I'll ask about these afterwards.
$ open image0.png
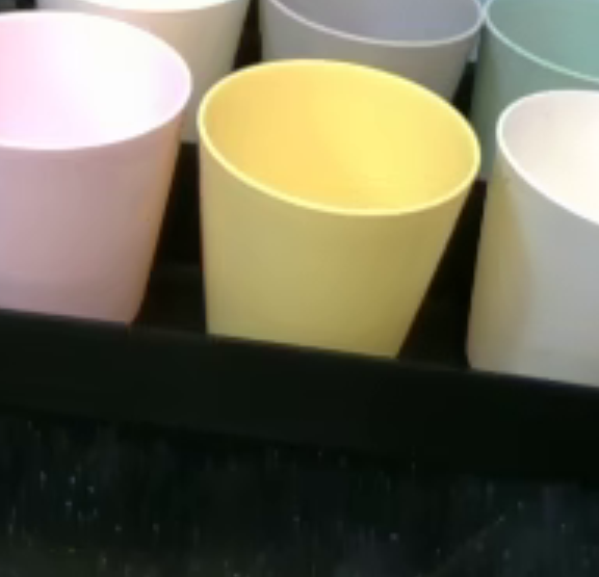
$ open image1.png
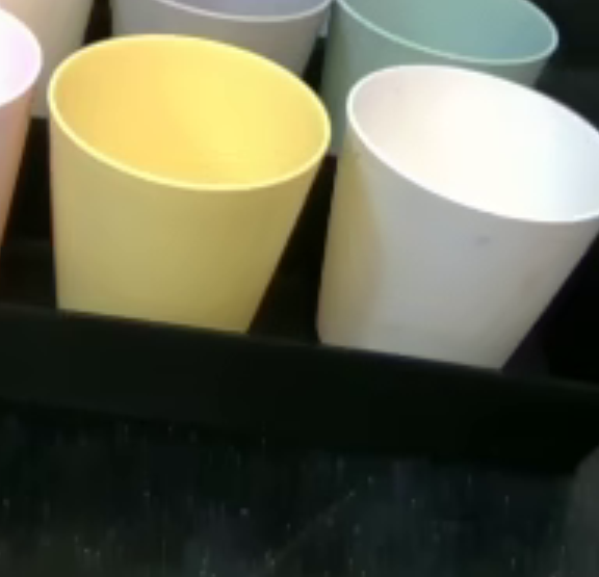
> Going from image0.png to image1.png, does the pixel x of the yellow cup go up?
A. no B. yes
A. no
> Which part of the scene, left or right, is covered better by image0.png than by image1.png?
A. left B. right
A. left
